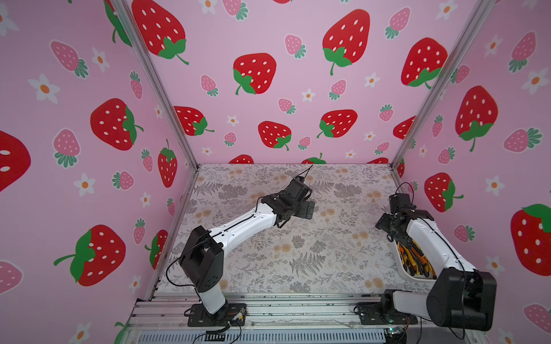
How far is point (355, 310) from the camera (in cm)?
73.7
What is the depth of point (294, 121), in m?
1.055
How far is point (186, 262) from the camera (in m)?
0.480
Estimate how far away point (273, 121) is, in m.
1.063
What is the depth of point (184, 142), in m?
1.109
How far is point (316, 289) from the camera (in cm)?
81.3
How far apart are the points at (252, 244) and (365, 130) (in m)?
0.808
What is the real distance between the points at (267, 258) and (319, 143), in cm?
66.6
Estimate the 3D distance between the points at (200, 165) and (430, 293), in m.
1.193
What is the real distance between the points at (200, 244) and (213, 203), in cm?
58.8
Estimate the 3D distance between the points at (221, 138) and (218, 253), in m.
0.822
